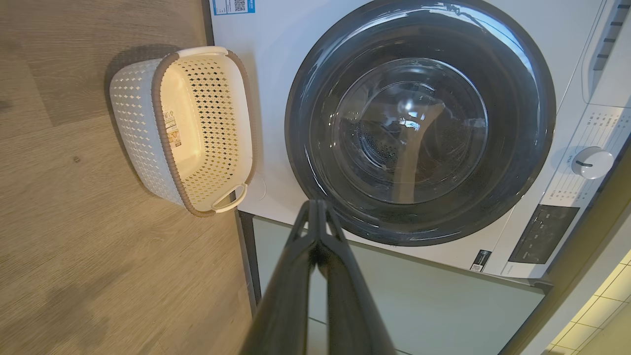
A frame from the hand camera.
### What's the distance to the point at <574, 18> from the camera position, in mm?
355 millimetres

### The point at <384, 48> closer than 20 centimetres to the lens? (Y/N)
N

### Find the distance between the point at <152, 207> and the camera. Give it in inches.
21.4 inches

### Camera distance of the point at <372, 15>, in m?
0.415 metres

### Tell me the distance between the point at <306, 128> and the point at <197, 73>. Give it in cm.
25.9 centimetres

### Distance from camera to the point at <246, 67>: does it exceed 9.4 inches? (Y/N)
Y

